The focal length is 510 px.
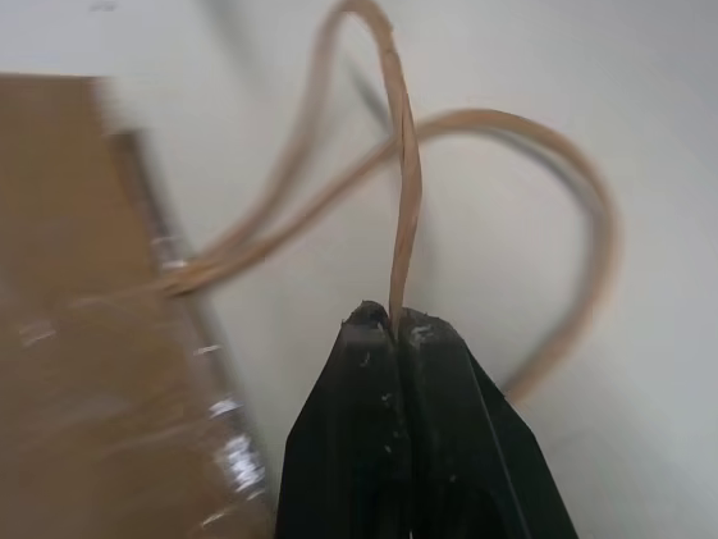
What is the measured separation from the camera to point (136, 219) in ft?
0.392

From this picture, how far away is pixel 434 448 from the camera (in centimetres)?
6.1

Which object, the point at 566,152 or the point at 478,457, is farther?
the point at 566,152

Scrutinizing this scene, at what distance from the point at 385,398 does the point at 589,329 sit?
0.162 ft

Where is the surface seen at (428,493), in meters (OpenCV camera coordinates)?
(0.008, 0.028, 0.062)

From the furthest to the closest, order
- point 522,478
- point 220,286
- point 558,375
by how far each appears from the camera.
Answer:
1. point 220,286
2. point 558,375
3. point 522,478

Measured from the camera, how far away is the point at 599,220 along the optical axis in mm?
103

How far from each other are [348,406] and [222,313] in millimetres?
58

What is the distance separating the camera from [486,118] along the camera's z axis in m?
0.113

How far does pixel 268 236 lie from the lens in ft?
0.387

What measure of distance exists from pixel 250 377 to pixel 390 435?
5.2 cm

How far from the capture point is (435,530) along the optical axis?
0.208 ft

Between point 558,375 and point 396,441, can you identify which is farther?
point 558,375

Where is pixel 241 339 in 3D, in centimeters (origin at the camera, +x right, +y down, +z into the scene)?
(-2.6, 1.6, 11.1)

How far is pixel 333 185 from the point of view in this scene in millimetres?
117

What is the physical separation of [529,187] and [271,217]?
58 mm

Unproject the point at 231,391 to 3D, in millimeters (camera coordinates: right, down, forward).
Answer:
(-27, 26, 105)

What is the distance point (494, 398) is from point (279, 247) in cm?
6.4

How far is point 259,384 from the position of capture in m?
0.105

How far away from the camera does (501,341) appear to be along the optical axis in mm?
100

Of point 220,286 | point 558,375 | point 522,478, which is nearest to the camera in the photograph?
point 522,478
